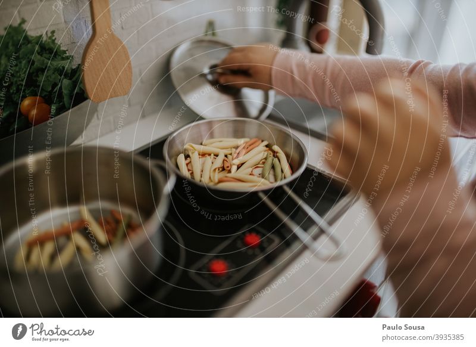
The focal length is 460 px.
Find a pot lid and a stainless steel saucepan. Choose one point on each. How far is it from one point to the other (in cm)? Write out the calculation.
Pot lid: at (206, 85), depth ≈ 71.2 cm
Stainless steel saucepan: at (253, 193), depth ≈ 62.9 cm
Difference in the image plane ≈ 17.8 cm
Depth difference = 71.2 − 62.9 = 8.3 cm
Straight-line distance = √(difference in the image plane² + depth difference²) = √(17.8² + 8.3²) = 19.6 cm
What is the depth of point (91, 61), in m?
0.596
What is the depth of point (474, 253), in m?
0.640
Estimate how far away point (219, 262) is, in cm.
61.1
